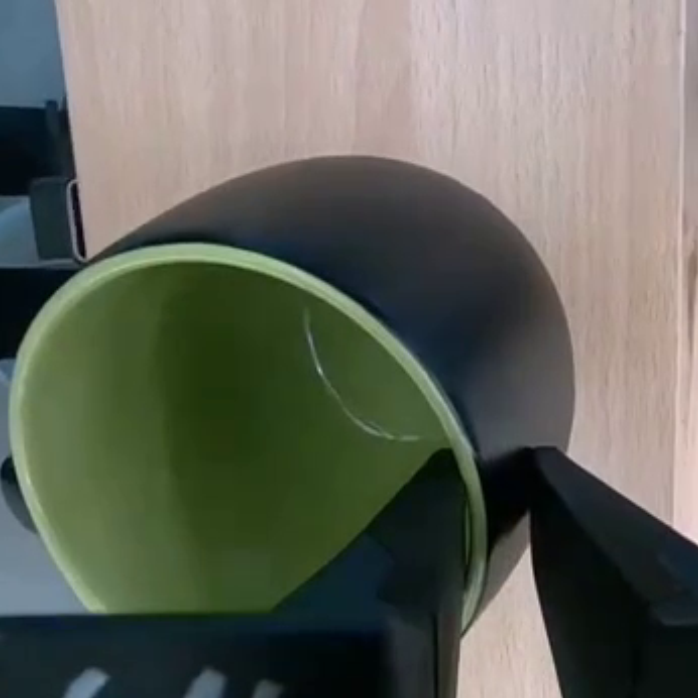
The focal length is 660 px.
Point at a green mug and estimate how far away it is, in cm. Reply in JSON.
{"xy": [309, 335], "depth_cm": 16.0}
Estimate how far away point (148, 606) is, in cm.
12.8
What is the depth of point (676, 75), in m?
0.183
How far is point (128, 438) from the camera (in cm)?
13.4
